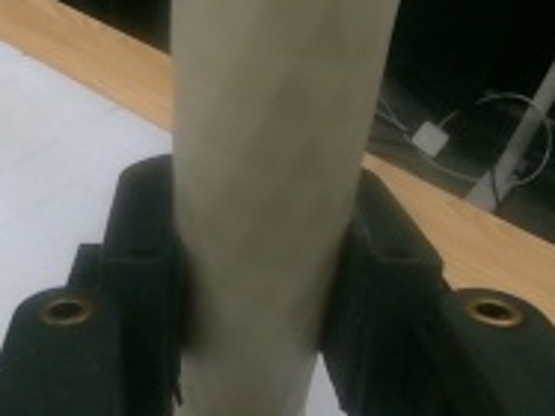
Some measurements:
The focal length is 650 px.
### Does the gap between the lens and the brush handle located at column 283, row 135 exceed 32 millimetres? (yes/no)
Yes

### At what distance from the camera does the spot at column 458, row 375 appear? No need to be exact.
69 millimetres

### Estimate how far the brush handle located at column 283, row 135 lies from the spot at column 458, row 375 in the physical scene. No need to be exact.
30 millimetres

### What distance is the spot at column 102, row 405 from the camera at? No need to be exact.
56 millimetres

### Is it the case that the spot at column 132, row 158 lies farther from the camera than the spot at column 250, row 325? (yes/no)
Yes

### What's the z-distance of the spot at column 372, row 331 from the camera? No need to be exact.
81 millimetres

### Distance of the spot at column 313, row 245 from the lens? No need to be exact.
81 millimetres

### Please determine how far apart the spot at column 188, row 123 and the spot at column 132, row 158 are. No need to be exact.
256 millimetres

